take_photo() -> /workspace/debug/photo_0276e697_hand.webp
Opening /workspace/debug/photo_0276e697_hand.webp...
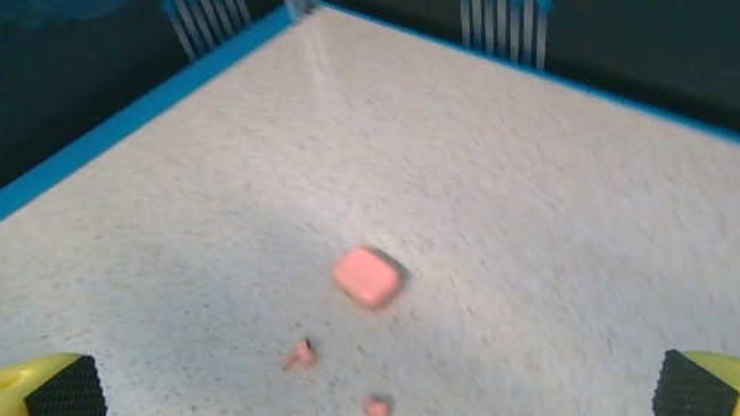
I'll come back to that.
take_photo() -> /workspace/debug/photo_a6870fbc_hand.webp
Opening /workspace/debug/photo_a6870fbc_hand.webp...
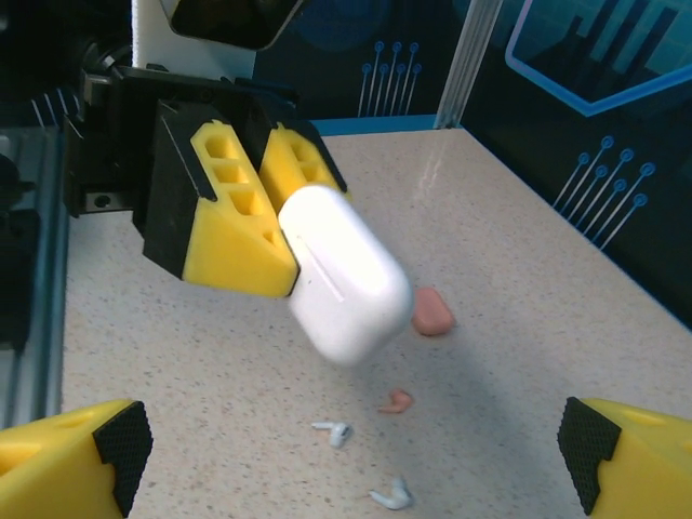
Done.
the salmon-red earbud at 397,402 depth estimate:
0.40 m
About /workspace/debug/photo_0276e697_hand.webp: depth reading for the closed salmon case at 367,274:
0.50 m
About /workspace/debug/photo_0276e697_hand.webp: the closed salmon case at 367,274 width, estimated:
0.06 m
